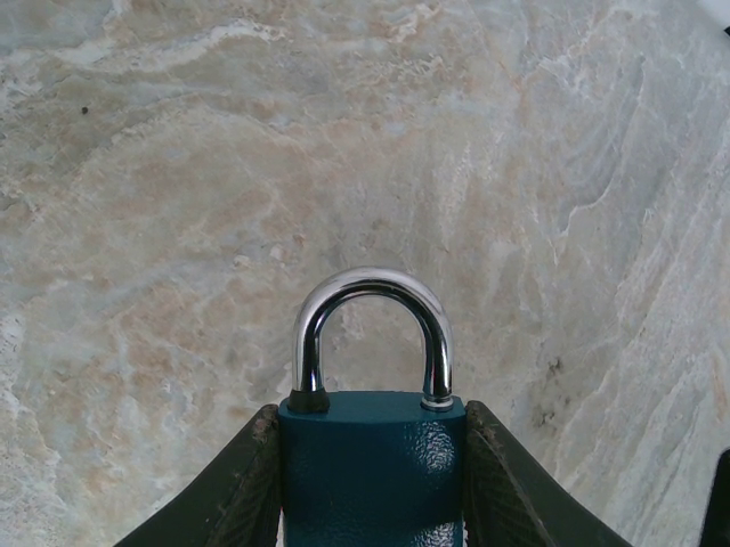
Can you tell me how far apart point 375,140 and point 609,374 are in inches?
9.04

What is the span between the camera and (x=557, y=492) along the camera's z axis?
2.37 inches

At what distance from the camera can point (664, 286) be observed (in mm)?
341

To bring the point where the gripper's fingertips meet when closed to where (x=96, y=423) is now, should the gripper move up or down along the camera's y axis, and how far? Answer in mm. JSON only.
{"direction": "down", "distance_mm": 24}

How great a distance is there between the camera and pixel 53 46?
0.167 m

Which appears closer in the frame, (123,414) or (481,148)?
(123,414)

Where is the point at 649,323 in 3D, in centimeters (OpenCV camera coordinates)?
(21.4, 3.5, 33.2)

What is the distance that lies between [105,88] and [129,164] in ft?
0.101

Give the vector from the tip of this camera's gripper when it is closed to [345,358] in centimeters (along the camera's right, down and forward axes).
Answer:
(-1.0, 0.7, 12.3)

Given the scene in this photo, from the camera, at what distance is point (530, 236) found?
277 mm

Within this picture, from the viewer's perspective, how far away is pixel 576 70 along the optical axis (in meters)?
0.301

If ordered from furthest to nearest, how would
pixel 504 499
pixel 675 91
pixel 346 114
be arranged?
pixel 675 91 → pixel 346 114 → pixel 504 499

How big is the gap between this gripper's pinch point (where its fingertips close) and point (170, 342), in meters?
0.120

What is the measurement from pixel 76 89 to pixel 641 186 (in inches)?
14.03

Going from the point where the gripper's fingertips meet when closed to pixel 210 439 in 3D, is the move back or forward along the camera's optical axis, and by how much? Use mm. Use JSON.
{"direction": "forward", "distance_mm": 94}

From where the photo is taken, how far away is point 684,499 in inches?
13.69

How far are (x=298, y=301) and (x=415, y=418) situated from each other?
0.133 metres

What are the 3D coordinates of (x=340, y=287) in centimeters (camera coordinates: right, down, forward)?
(-0.4, 0.2, 8.4)

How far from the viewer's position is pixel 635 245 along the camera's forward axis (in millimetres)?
326

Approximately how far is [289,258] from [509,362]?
14.8 centimetres

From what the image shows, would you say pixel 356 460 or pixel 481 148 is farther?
pixel 481 148

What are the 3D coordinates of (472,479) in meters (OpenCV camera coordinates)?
(0.020, 0.036, 0.080)

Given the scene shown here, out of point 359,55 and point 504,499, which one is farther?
point 359,55

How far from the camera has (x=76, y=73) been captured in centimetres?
17.0

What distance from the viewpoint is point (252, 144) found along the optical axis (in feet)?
0.657

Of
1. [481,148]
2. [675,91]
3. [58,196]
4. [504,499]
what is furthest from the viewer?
[675,91]

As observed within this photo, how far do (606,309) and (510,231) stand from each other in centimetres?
10.2
